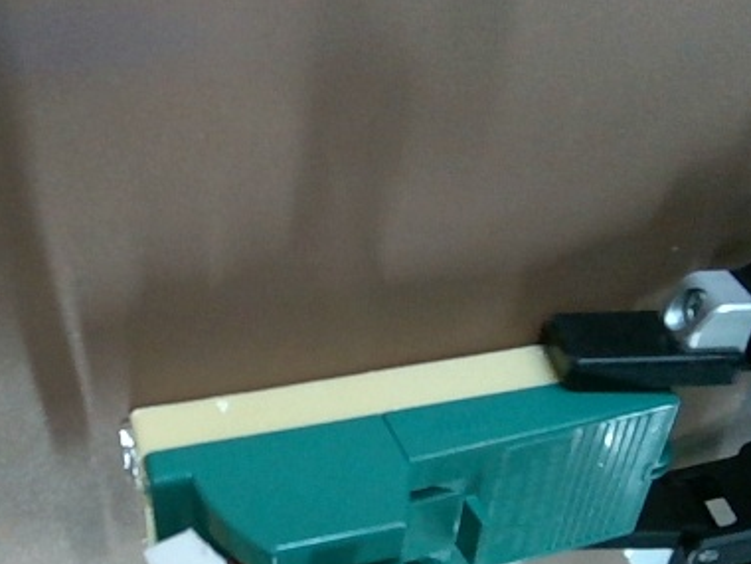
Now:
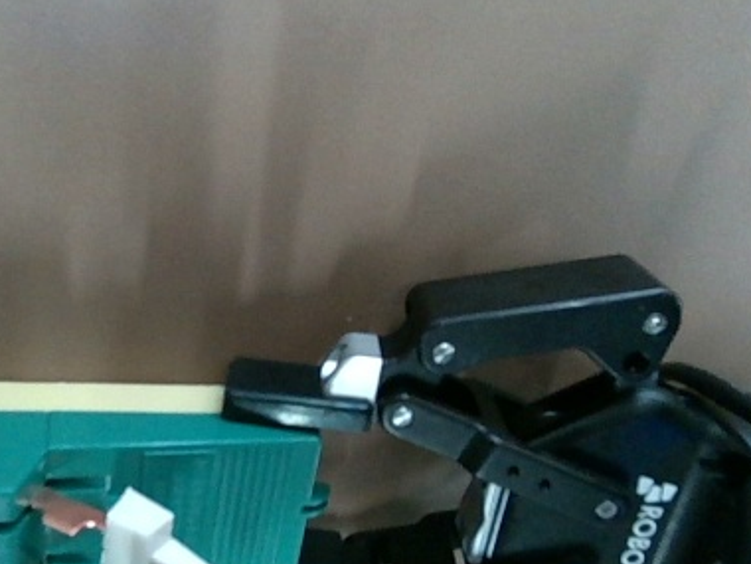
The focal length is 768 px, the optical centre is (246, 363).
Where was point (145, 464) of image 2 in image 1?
[504, 458]
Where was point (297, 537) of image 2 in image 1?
[640, 500]
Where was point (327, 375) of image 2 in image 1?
[678, 324]
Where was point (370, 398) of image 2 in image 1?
[740, 347]
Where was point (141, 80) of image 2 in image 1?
[471, 16]
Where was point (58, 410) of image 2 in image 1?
[390, 410]
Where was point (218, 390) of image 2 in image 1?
[536, 353]
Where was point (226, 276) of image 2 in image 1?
[548, 228]
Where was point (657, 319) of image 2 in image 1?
out of view
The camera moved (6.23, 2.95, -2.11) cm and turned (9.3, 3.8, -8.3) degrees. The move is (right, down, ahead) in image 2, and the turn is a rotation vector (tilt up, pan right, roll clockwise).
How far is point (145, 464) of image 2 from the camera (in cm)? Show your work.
In image 1: (504, 458)
Lens distortion: small
With the camera's turn undone = (504, 458) rotated by (-9.3, -3.8, 8.3) degrees = (431, 619)
Parallax in x = 431 - 145 = 286 px
Pixels from centre = 431 - 246 = 185 px
Depth = (focal length × move right - pixels from centre × move ahead) / parallax = (768 × 6.23 - 185 × (-2.11)) / 286 = (4784.64 - (-390.35)) / 286 = 5174.99 / 286 = 18.1 cm
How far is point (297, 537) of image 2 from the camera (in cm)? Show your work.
In image 1: (640, 500)
Lens distortion: small
With the camera's turn undone = (640, 500) rotated by (-9.3, -3.8, 8.3) degrees = (562, 681)
Parallax in x = 562 - 297 = 265 px
Pixels from centre = 562 - 246 = 316 px
Depth = (focal length × move right - pixels from centre × move ahead) / parallax = (768 × 6.23 - 316 × (-2.11)) / 265 = (4784.64 - (-666.76)) / 265 = 5451.4 / 265 = 20.6 cm
